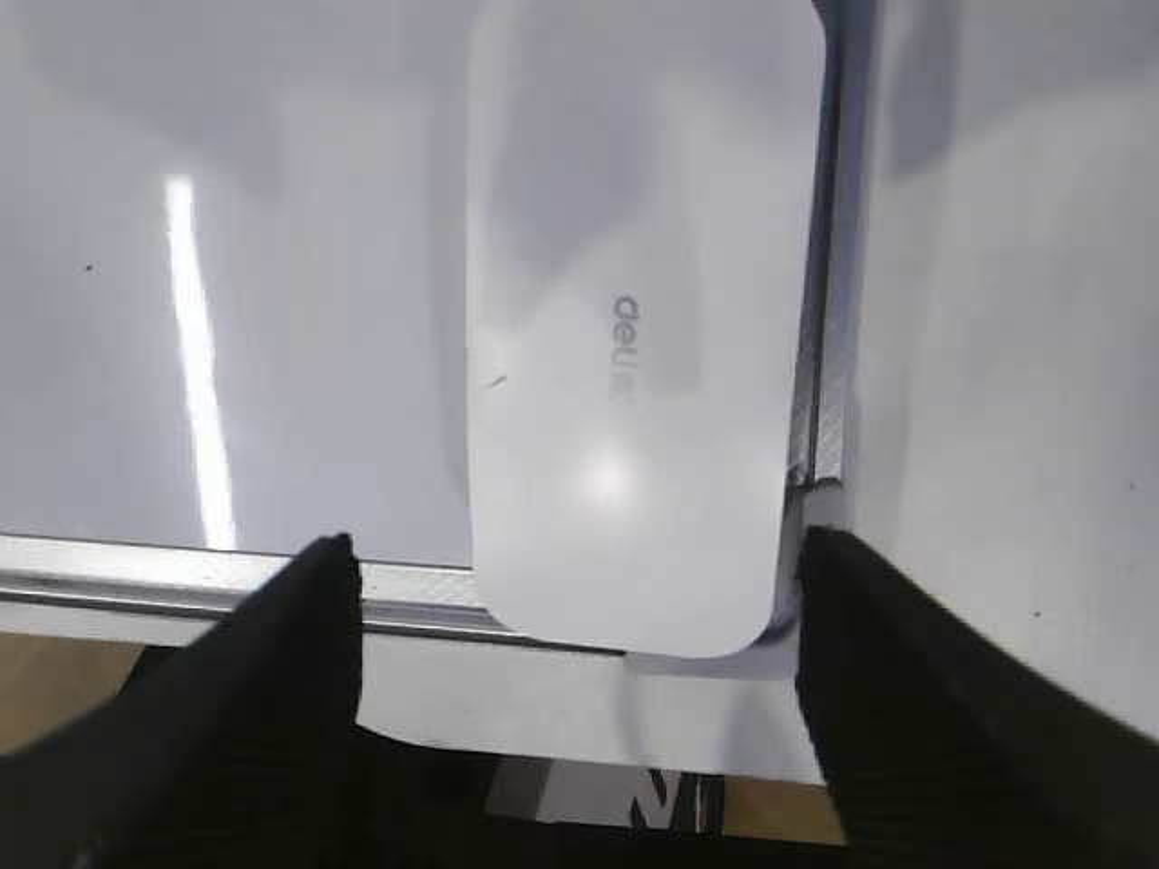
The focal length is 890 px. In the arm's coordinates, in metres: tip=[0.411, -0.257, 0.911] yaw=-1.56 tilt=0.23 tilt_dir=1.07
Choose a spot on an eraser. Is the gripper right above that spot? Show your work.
Eraser: pixel (636, 328)
Where the gripper would land: (622, 453)
Error right in the image ≈ 0.002 m
Error up in the image ≈ 0.025 m
Image right, in the arm's axes = (cos(yaw), sin(yaw)) = (cos(-1.56), sin(-1.56)) = (0.011, -1.000)
Image up, in the arm's axes = (-sin(yaw), cos(yaw)) = (1.000, 0.011)
Move = error right × image right + error up × image up = 0.002 × (0.011, -1.000) + 0.025 × (1.000, 0.011) = (0.025, -0.002) m
New position = tip + move = (0.411, -0.257) + (0.025, -0.002) = (0.436, -0.259) m
Length of the move = √(0.025² + (-0.002)²) = 0.025 m
Lined up (within 0.02 m)? 0.025 ≥ 0.02, so no
